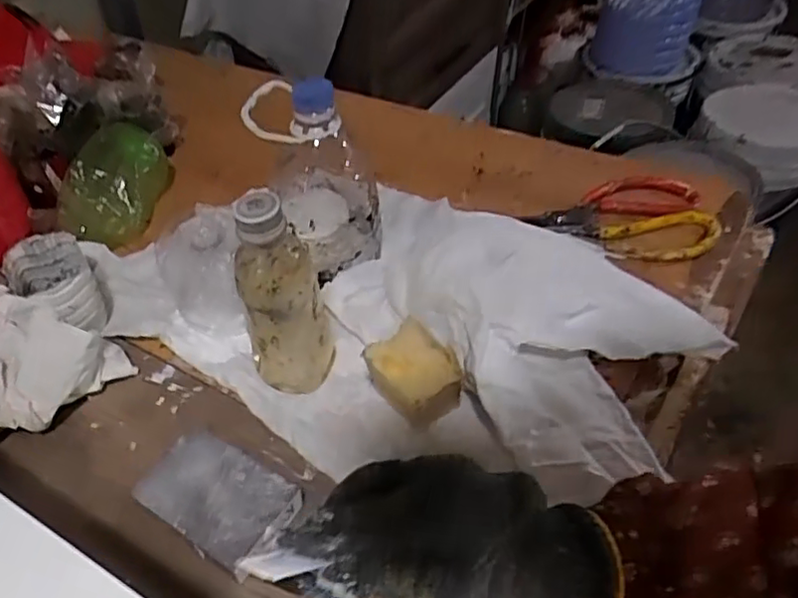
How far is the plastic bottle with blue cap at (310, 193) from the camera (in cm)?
54.0
